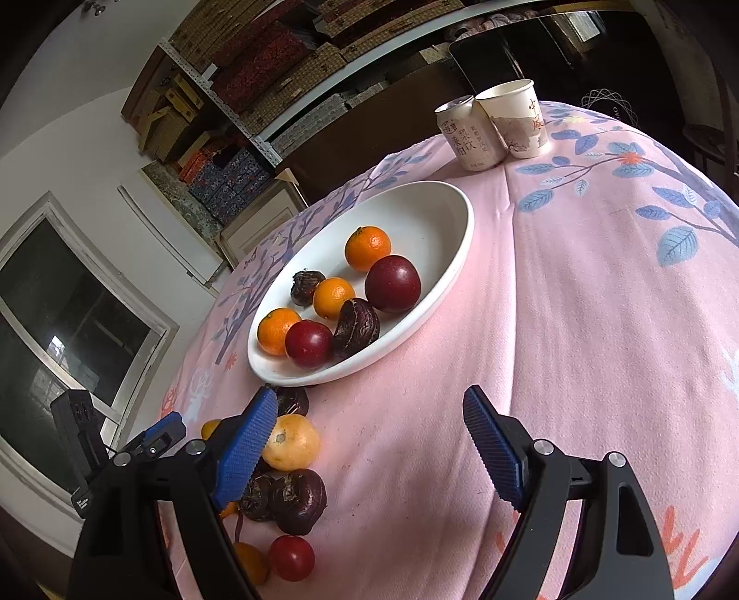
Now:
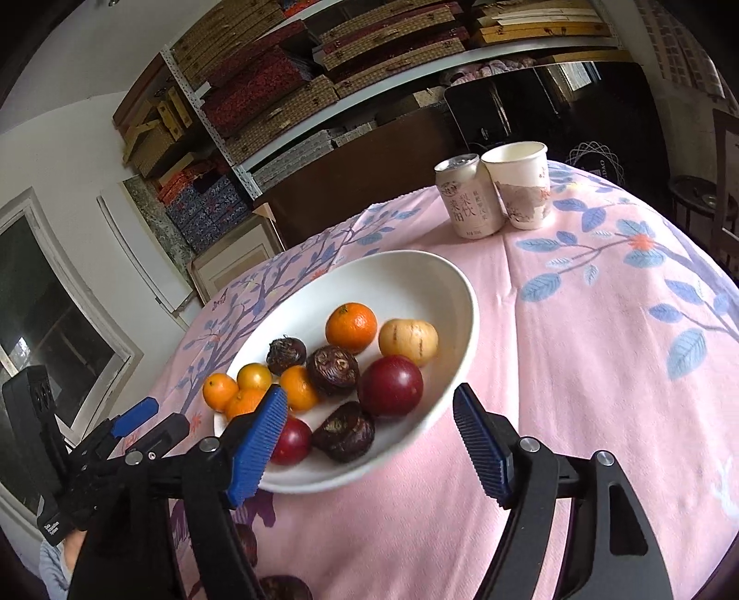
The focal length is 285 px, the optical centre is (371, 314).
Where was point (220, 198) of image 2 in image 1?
[241, 170]
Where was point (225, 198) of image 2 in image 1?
[246, 169]
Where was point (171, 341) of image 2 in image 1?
[205, 311]
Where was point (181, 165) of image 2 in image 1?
[198, 144]
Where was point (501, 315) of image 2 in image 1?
[499, 225]
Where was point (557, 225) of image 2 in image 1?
[553, 152]
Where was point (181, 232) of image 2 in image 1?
[206, 207]
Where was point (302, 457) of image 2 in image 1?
[323, 355]
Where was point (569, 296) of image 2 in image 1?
[560, 204]
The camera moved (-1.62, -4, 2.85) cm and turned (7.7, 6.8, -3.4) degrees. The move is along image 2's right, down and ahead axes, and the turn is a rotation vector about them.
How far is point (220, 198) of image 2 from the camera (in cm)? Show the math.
In image 1: (241, 170)
Lens distortion: too large to triangulate
Depth by eye ≈ 123.4 cm
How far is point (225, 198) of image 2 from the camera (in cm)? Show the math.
In image 1: (246, 169)
Lens distortion: too large to triangulate
Depth by eye ≈ 123.3 cm
